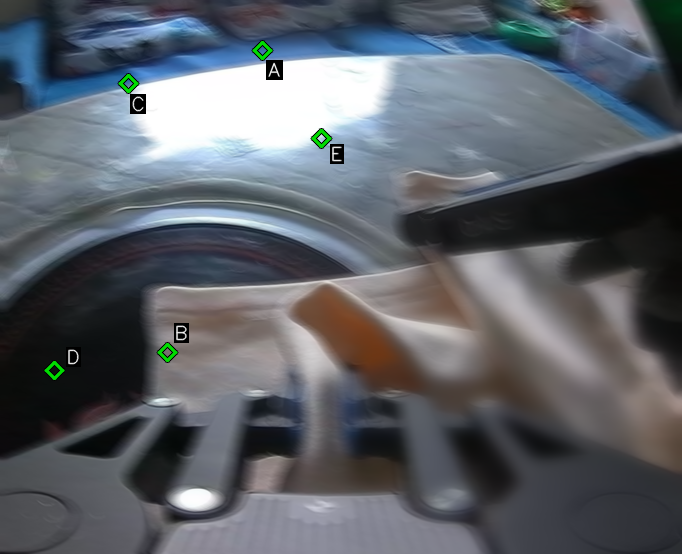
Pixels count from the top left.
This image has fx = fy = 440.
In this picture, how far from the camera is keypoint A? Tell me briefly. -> Approximately 1.365 meters.
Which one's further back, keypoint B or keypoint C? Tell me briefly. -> Keypoint C is the farther one.
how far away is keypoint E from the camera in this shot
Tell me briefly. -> Roughly 0.317 meters.
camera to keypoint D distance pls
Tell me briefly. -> Estimated at 0.164 meters.
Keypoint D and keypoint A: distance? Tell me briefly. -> Around 1.470 meters.
